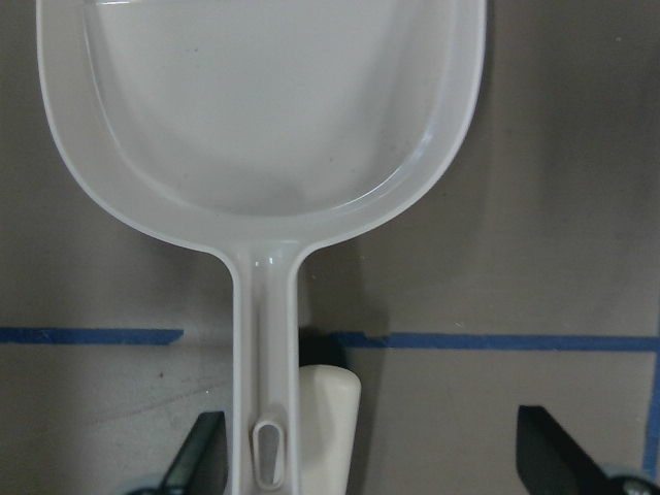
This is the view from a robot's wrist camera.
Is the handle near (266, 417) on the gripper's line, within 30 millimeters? nope
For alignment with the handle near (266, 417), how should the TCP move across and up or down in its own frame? Left 43 millimeters, then down 31 millimeters.
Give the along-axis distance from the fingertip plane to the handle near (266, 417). Approx. 66 millimeters.
